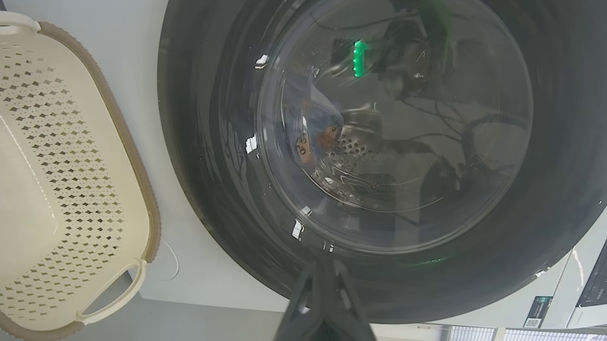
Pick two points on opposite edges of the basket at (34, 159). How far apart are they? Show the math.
Physical size: about 29.6 cm
Opposite edges: (34, 22), (34, 340)
Apparent size = 340 - 22 = 318 px
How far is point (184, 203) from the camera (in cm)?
43.7
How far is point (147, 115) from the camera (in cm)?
38.0
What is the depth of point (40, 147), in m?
0.395
